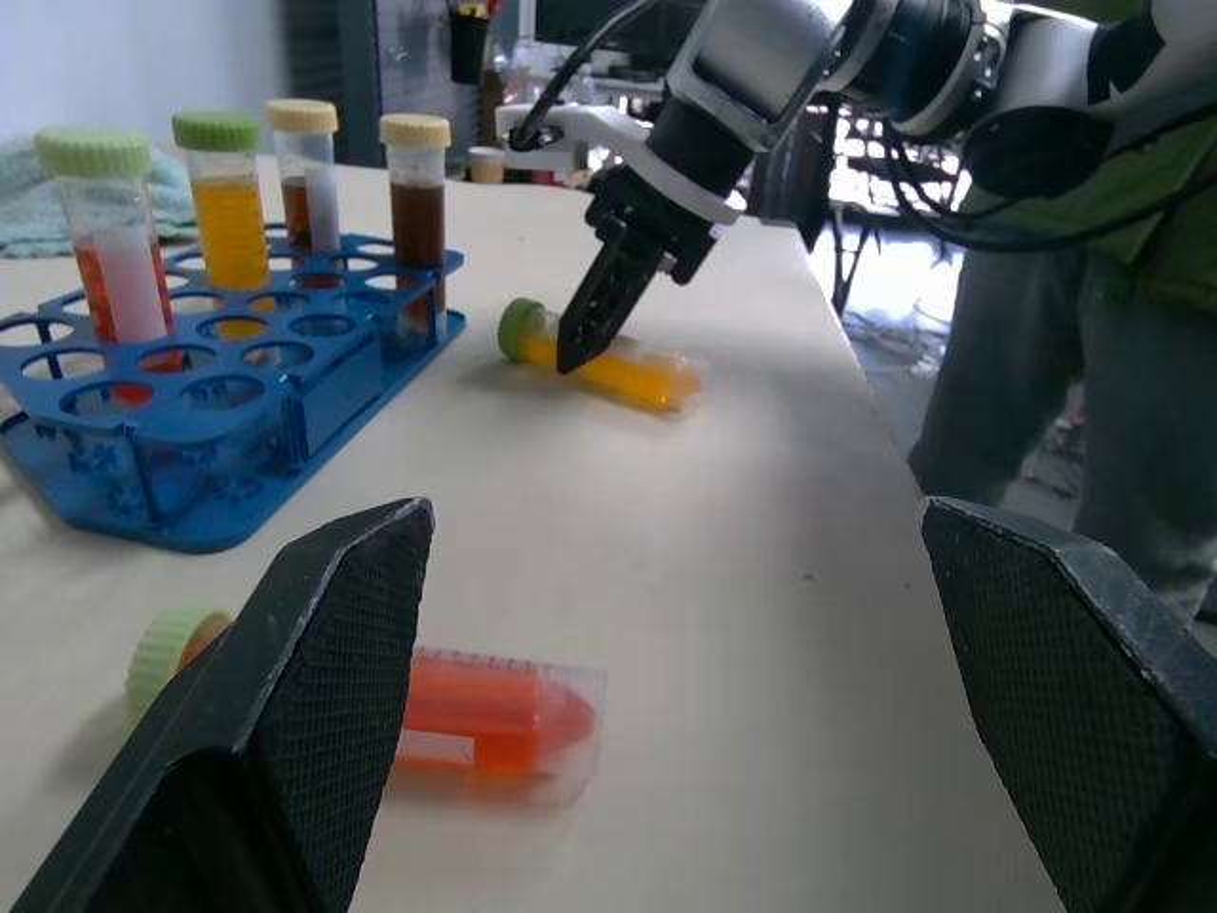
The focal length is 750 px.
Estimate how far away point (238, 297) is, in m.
0.35
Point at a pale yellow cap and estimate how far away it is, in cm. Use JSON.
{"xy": [421, 132], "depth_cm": 37.1}
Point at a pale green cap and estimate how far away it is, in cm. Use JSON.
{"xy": [200, 132], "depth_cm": 31.5}
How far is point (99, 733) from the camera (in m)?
0.19
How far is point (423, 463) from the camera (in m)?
0.32
